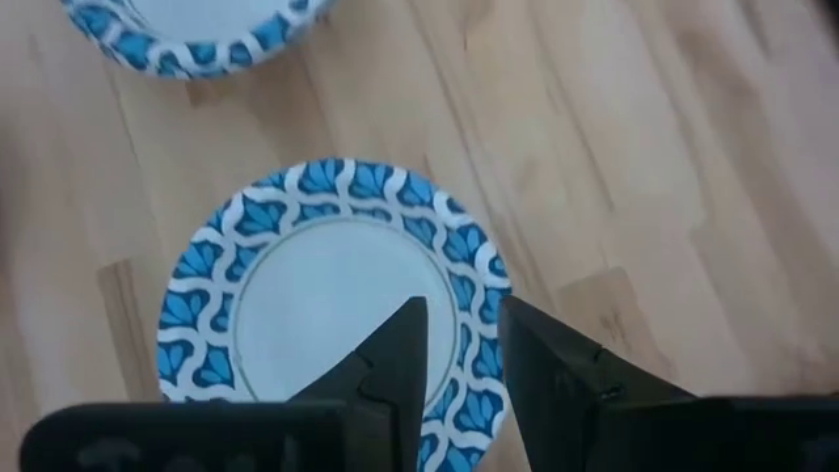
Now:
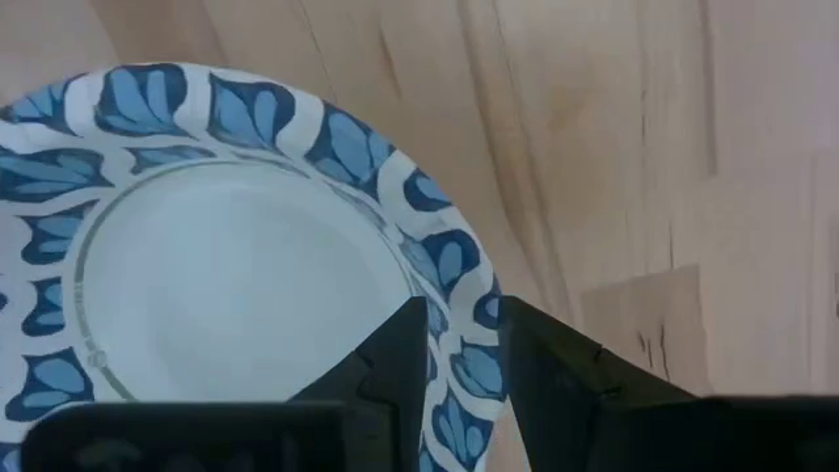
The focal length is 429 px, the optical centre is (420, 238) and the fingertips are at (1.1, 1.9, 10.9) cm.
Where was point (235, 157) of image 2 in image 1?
[349, 213]
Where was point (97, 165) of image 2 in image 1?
[280, 216]
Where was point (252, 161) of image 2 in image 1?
[358, 215]
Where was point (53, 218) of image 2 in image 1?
[246, 250]
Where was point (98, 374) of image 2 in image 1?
[237, 370]
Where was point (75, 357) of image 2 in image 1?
[228, 354]
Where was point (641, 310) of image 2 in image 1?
[598, 299]
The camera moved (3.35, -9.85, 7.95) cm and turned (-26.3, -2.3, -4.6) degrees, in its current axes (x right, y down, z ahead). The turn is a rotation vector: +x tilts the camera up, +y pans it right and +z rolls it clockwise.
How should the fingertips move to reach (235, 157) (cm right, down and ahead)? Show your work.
Match in image 1: (349, 213)
Lens distortion: small
Corrected for the turn = (349, 213) rotated by (26.3, 2.3, 4.6) degrees = (369, -11)
Shift in y = -11 − 157 = -168 px
Pixels from centre = -11 − 238 = -249 px
Depth = (focal length × move down − pixels from centre × move ahead) / shift = (429 × (-9.85) − (-249) × 7.95) / (-168) = (-4225.65 − (-1979.55)) / (-168) = -2246.1 / (-168) = 13.4 cm
Right of the camera = (x − centre x) × depth / focal length = (235 − 420) × 13.4 / 429 = -5.8 cm
Down from the camera = (y − centre y) × depth / focal length = (157 − 238) × 13.4 / 429 = -2.5 cm
From the fingertips = (right, down, depth) − fingertips = (-5.8, -2.5, 13.4) − (1.1, 1.9, 10.9) = (-6.9, -4.4, 2.5) cm
Would the fingertips close on that exact spot? no
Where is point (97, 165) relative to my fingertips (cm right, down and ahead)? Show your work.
Match in image 1: (280, 216)
Lens distortion: small
Corrected for the turn = (280, 216) rotated by (26.3, 2.3, 4.6) degrees = (291, -13)
Shift in x = 291 − 97 = 194 px
Pixels from centre = 291 − 420 = -129 px
Depth = (focal length × move right − pixels from centre × move ahead) / shift = (429 × 3.35 − (-129) × 7.95) / 194 = (1437.15 − (-1025.55)) / 194 = 2462.7 / 194 = 12.7 cm
Right of the camera = (x − centre x) × depth / focal length = (97 − 420) × 12.7 / 429 = -9.6 cm
Down from the camera = (y − centre y) × depth / focal length = (165 − 238) × 12.7 / 429 = -2.2 cm
From the fingertips = (right, down, depth) − fingertips = (-9.6, -2.2, 12.7) − (1.1, 1.9, 10.9) = (-10.7, -4.1, 1.8) cm
Would the fingertips close on that exact spot? no
